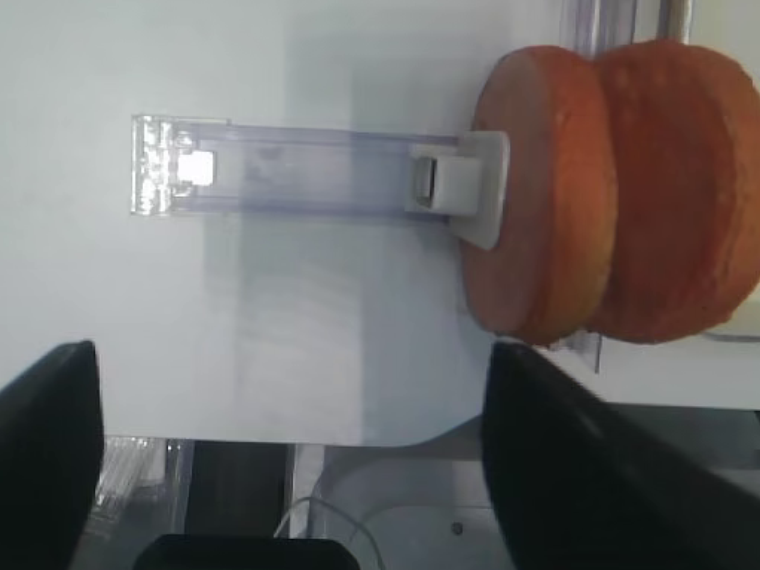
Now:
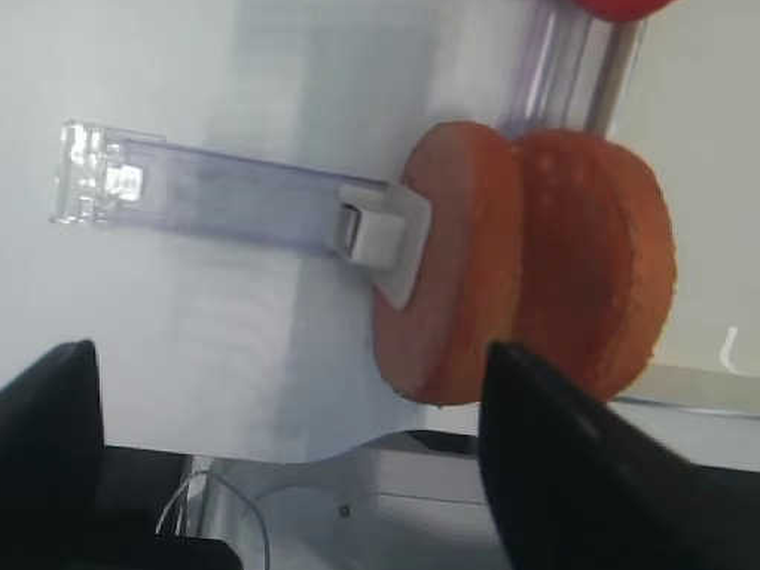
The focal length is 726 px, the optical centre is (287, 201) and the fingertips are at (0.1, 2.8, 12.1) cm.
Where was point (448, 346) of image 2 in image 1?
[546, 264]
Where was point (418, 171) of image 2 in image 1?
[489, 111]
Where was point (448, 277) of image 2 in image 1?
[537, 194]
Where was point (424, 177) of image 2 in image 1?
[496, 114]
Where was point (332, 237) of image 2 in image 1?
[409, 197]
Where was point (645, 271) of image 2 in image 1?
[749, 159]
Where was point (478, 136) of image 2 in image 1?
[547, 53]
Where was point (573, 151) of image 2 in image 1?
[649, 57]
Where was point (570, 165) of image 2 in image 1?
[648, 73]
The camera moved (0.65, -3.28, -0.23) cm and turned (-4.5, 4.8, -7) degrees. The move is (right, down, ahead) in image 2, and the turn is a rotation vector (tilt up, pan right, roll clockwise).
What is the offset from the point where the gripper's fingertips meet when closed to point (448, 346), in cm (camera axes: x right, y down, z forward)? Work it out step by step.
In image 1: (546, 264)
Lens distortion: small
Without the rotation = (546, 264) rotated by (4.5, -4.8, 7) degrees = (472, 233)
Shift in y = 233 − 346 = -113 px
Pixels from centre = 233 − 201 = 32 px
Depth = (focal length × move down − pixels from centre × move ahead) ÷ shift = (726 × (-3.28) − 32 × (-0.23)) ÷ (-113) = (-2381.28 − (-7.36)) ÷ (-113) = -2373.92 ÷ (-113) = 21.0 cm
Right of the camera = (x − centre x) × depth ÷ focal length = (448 − 287) × 21.0 ÷ 726 = 4.7 cm
Down from the camera = (y − centre y) × depth ÷ focal length = (346 − 201) × 21.0 ÷ 726 = 4.2 cm
From the fingertips = (right, down, depth) − fingertips = (4.7, 4.2, 21.0) − (0.1, 2.8, 12.1) = (4.6, 1.4, 8.9) cm
If I closed now, would that point be between the fingertips? no
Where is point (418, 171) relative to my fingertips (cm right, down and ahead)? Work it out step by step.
In image 1: (489, 111)
Lens distortion: small
Without the rotation = (489, 111) rotated by (4.5, -4.8, 7) degrees = (440, 76)
Shift in y = 76 − 171 = -95 px
Pixels from centre = 76 − 201 = -125 px
Depth = (focal length × move down − pixels from centre × move ahead) ÷ shift = (726 × (-3.28) − (-125) × (-0.23)) ÷ (-95) = (-2381.28 − 28.75) ÷ (-95) = -2410.03 ÷ (-95) = 25.4 cm
Right of the camera = (x − centre x) × depth ÷ focal length = (418 − 287) × 25.4 ÷ 726 = 4.6 cm
Down from the camera = (y − centre y) × depth ÷ focal length = (171 − 201) × 25.4 ÷ 726 = -1.0 cm
From the fingertips = (right, down, depth) − fingertips = (4.6, -1.0, 25.4) − (0.1, 2.8, 12.1) = (4.5, -3.8, 13.3) cm
If I closed now, would that point be between the fingertips? no
